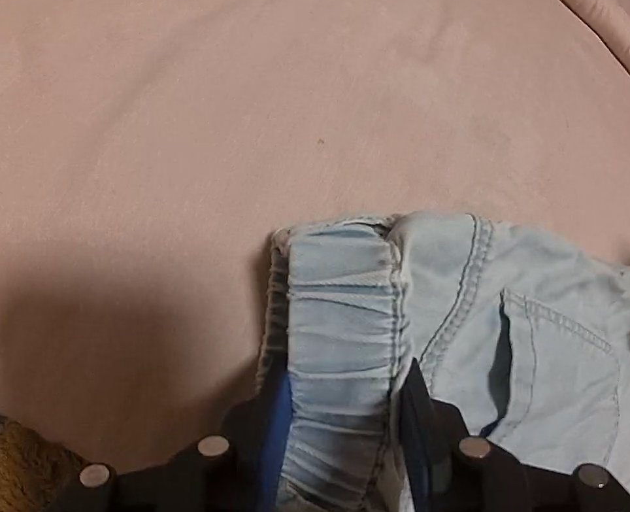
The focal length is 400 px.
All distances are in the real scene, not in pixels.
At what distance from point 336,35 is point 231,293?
153mm

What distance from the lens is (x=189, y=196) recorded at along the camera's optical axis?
0.135 m

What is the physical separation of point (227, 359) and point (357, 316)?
0.046 meters

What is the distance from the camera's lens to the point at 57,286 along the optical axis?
0.368 feet

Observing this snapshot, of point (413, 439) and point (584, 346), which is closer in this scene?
point (413, 439)

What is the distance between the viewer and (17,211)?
110 millimetres

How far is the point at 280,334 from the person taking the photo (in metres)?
0.127

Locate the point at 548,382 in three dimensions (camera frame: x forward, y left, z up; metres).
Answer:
(0.160, -0.109, -0.059)

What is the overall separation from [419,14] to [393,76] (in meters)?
0.090

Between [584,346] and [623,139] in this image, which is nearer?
[584,346]

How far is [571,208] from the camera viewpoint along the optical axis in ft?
0.769

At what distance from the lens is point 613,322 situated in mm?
204

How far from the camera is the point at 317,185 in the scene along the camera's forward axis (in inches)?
6.18

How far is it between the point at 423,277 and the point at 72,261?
0.121 meters

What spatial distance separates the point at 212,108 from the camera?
15.1 cm

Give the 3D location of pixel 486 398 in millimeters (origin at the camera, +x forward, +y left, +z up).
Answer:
(152, -72, -60)

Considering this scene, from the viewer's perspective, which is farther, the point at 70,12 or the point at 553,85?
the point at 553,85

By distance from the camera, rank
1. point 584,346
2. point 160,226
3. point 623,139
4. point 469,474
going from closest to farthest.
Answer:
point 469,474
point 160,226
point 584,346
point 623,139

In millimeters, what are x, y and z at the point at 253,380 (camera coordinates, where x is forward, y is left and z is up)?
(126, 21, -40)

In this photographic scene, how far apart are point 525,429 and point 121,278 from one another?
6.77 inches

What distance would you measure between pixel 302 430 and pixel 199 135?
11.0 centimetres

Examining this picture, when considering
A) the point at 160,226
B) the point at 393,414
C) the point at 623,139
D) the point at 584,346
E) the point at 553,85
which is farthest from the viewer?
the point at 623,139

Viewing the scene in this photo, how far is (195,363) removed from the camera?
122 millimetres
